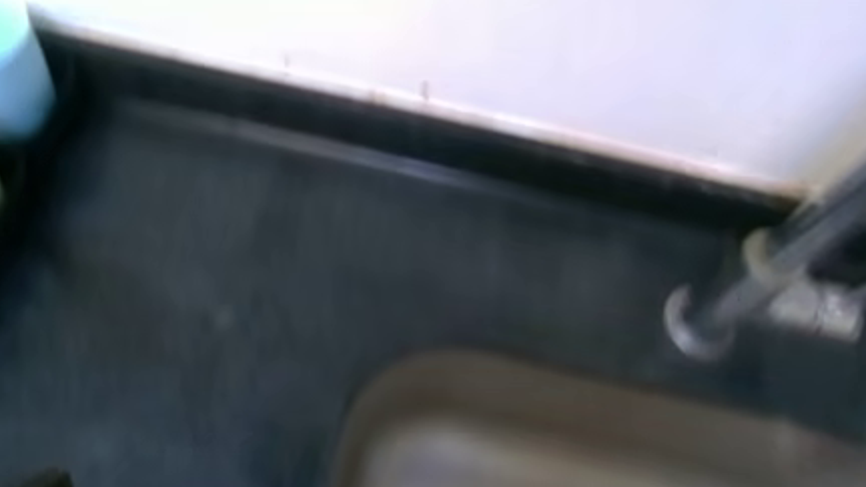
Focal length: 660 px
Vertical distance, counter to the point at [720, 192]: 4.1 cm.
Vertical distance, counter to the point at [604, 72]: 10.8 cm.
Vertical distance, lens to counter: 40.8 cm.
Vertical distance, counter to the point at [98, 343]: 0.0 cm.
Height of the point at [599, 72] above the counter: 10.7 cm.
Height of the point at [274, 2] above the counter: 10.7 cm.
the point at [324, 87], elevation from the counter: 4.6 cm.
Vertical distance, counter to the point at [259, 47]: 6.6 cm.
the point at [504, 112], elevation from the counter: 5.6 cm.
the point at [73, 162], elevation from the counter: 0.0 cm.
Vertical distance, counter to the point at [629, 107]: 8.4 cm.
